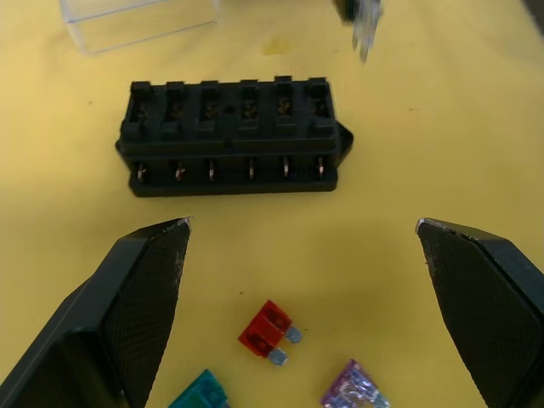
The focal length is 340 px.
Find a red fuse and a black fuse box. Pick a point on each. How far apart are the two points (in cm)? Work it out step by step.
Red fuse: at (269, 326), depth ≈ 13.2 cm
Black fuse box: at (210, 136), depth ≈ 14.4 cm
Difference across the image ≈ 8.2 cm
Depth difference = 14.4 - 13.2 = 1.2 cm
Total distance = sqrt(difference across the image^2 + depth difference^2) = sqrt(8.2^2 + 1.2^2) = 8.3 cm
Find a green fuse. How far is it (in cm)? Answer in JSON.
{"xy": [205, 393], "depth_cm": 12.1}
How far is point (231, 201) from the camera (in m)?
0.166
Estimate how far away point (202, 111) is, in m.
0.151
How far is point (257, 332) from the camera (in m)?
0.131
